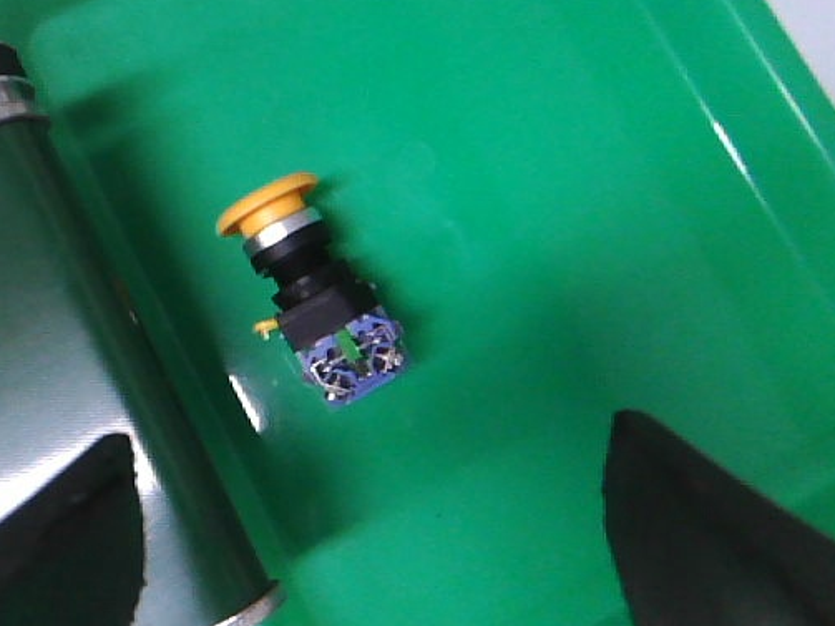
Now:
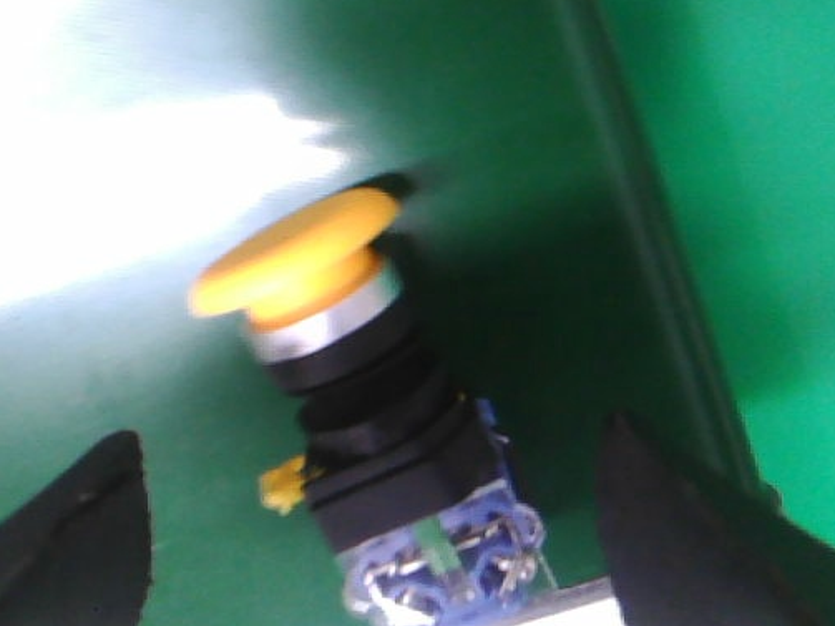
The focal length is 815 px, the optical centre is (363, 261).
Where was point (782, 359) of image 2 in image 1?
[351, 499]
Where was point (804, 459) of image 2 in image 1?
[387, 583]
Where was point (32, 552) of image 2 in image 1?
on the gripper
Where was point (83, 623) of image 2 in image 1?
on the gripper
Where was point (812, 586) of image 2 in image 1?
on the gripper
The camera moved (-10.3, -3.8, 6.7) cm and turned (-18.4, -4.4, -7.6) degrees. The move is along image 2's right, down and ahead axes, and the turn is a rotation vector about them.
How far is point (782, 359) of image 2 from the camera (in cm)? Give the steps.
In image 1: (351, 499)
Lens distortion: small
Without the rotation = (351, 499) rotated by (18.4, 4.4, 7.6) degrees = (400, 232)
Parallax in x = 400 − 782 = -382 px
Pixels from centre = 400 − 363 = 37 px
Depth = (focal length × move right − pixels from centre × move ahead) ÷ parallax = (815 × (-10.3) − 37 × 6.7) ÷ (-382) = (-8394.5 − 247.9) ÷ (-382) = -8642.4 ÷ (-382) = 22.6 cm
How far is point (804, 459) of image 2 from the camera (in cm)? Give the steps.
In image 1: (387, 583)
Lens distortion: small
Without the rotation = (387, 583) rotated by (18.4, 4.4, 7.6) degrees = (423, 311)
Parallax in x = 423 − 804 = -381 px
Pixels from centre = 423 − 363 = 60 px
Depth = (focal length × move right − pixels from centre × move ahead) ÷ parallax = (815 × (-10.3) − 60 × 6.7) ÷ (-381) = (-8394.5 − 402) ÷ (-381) = -8796.5 ÷ (-381) = 23.1 cm
